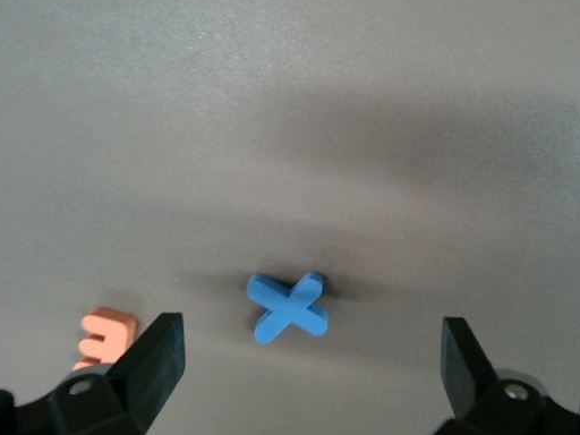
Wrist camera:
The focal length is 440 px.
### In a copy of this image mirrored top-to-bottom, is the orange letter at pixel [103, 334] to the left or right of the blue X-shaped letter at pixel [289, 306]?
left

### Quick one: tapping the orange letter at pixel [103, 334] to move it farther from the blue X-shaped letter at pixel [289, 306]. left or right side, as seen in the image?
right

